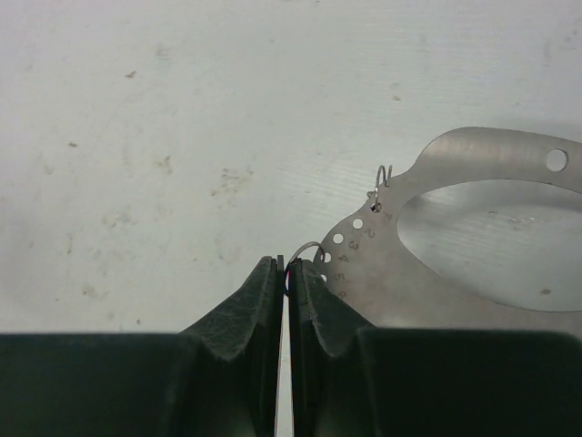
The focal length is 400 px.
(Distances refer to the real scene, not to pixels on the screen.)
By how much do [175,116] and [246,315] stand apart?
0.868 feet

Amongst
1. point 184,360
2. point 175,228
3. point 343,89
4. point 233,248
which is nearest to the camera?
point 184,360

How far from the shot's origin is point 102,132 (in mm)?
357

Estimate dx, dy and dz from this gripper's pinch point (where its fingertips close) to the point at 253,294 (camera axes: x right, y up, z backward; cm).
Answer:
(-0.8, -0.2, 4.6)

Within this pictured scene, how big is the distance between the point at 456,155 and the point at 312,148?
0.094 m

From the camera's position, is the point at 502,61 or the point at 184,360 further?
the point at 502,61

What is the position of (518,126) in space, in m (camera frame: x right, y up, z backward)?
(0.120, 0.049, -0.206)

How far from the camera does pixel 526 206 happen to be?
0.657ft

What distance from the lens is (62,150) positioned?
1.255ft

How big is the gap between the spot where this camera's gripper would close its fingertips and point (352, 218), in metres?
0.067

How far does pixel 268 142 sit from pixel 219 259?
3.57 inches

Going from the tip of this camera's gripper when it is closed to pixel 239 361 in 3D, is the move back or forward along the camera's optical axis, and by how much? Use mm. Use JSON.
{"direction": "back", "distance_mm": 90}

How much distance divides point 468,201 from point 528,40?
0.298ft

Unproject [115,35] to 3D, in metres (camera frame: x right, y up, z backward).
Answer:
(-0.161, 0.167, -0.360)

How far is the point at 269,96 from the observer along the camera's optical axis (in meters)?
0.278

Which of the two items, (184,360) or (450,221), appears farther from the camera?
(450,221)

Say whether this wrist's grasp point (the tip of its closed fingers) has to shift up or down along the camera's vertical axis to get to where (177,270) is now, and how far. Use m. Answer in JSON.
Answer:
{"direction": "down", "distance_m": 0.022}

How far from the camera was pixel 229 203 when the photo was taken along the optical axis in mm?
286

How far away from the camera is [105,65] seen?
363 mm

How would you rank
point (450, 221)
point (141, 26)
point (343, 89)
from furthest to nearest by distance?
point (141, 26)
point (343, 89)
point (450, 221)

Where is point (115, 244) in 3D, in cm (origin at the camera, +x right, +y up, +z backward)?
(-14.9, -2.2, -33.7)

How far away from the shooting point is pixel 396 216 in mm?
203

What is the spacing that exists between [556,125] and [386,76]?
9.6cm

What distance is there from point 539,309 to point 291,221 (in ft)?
0.483

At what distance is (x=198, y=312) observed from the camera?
29.0cm

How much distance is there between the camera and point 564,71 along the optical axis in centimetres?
19.8
